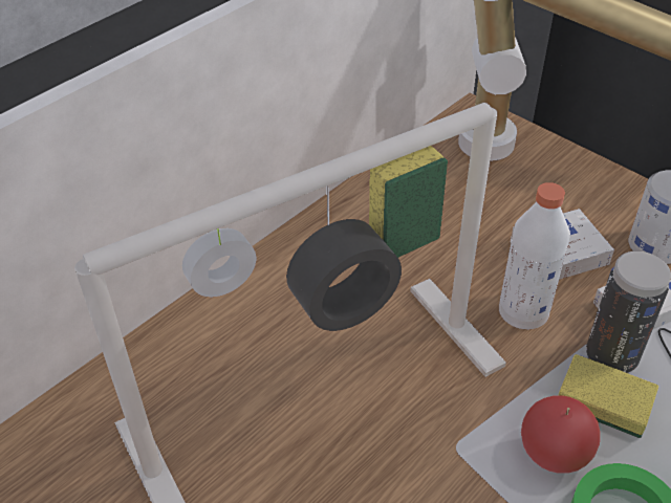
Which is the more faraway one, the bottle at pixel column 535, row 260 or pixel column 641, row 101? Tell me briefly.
My answer is pixel column 641, row 101.
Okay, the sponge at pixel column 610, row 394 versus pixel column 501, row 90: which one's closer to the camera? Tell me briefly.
The sponge at pixel column 610, row 394, I think.
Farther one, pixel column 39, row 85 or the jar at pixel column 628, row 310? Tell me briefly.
Pixel column 39, row 85 is further away.
